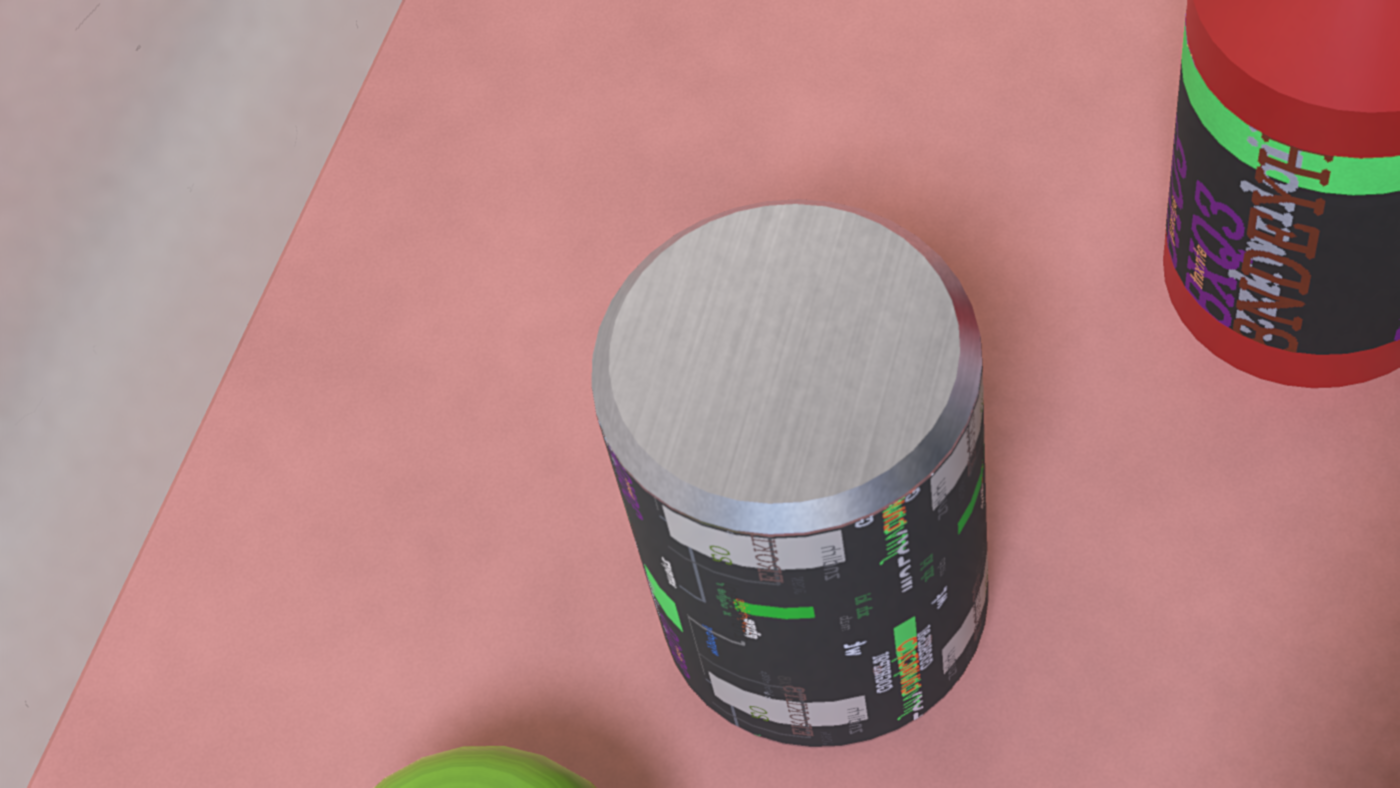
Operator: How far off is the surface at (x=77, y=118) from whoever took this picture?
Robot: 587 millimetres.
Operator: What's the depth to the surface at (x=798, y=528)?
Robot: 421 millimetres.
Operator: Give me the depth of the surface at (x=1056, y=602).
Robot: 524 millimetres.
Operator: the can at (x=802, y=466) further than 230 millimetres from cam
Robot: Yes.
